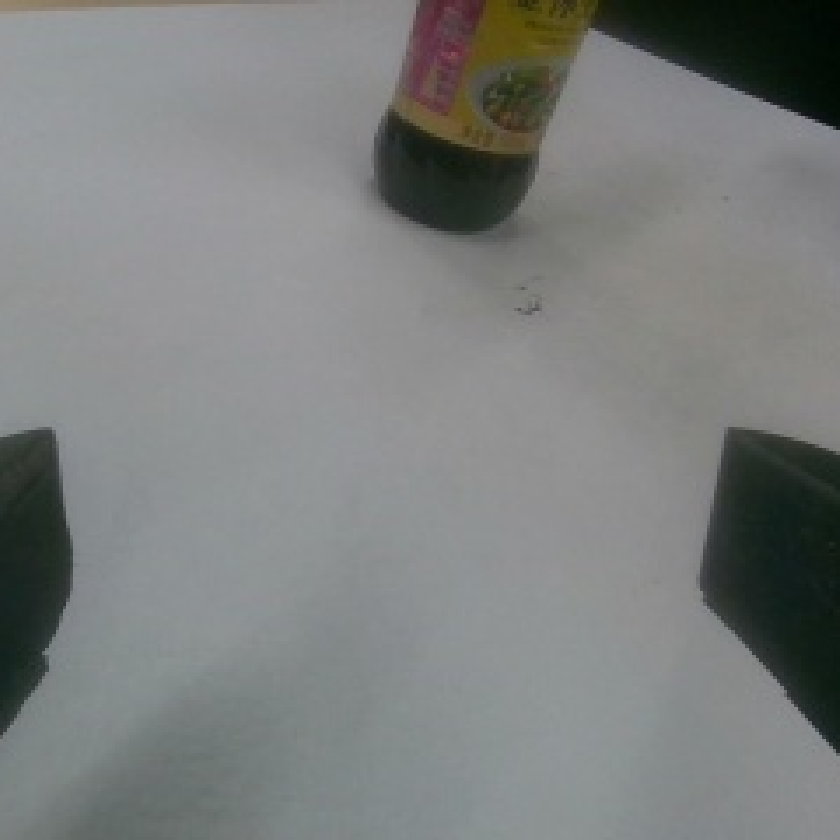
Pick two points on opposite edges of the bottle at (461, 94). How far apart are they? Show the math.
True size ~ 5.3 cm
Endpoints: (405, 74), (543, 124)
Size in pixels = sqrt((543 - 405)**2 + (124 - 74)**2) = 147 px
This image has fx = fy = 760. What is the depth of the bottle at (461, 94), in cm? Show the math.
Depth = focal length * true size / size in pixels = 760 * 5.3 / 147 = 27.4 cm
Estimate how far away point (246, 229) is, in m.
0.27
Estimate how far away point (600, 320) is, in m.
0.28
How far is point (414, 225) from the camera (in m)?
0.30
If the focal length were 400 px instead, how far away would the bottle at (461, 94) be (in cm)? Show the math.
Depth = focal length * true size / size in pixels = 400 * 5.3 / 147 = 14.4 cm
